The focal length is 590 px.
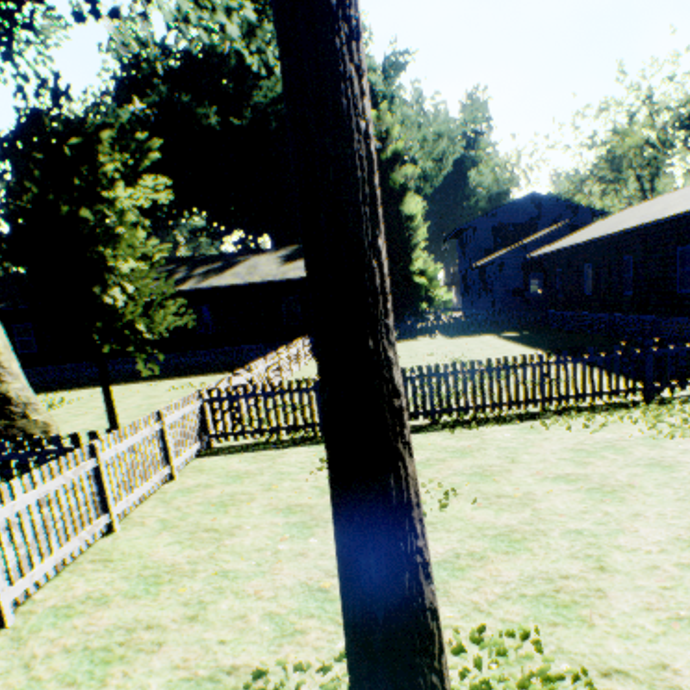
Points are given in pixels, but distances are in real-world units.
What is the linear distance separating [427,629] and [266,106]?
1846 inches

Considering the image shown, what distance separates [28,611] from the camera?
6308 mm

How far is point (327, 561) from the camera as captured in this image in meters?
6.46

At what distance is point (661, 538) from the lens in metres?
5.77

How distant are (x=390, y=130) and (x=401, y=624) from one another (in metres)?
43.5

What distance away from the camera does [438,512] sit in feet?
24.5

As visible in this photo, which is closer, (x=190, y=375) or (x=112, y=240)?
(x=112, y=240)

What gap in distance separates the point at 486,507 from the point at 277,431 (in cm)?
682

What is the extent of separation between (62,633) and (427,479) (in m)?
5.23

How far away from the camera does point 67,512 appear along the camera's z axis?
7.55m

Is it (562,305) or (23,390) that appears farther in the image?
(562,305)

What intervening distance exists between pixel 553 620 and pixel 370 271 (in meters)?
3.34

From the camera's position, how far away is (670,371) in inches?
503

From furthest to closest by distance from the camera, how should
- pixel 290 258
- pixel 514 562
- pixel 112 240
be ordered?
pixel 290 258 → pixel 112 240 → pixel 514 562

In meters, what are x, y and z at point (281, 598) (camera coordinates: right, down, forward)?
(-0.63, 2.55, 5.73)

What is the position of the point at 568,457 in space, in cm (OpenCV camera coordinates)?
(365, 184, 915)

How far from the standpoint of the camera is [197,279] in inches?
1403

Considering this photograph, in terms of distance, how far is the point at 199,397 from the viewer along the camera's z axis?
13.3 m

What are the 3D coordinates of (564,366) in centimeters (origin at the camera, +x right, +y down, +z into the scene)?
(496, 52, 1292)

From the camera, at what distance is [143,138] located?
48.4ft

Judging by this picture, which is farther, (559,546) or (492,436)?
(492,436)

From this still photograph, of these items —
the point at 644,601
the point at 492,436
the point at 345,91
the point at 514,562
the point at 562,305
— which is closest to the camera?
the point at 345,91

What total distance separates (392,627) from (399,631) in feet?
0.18
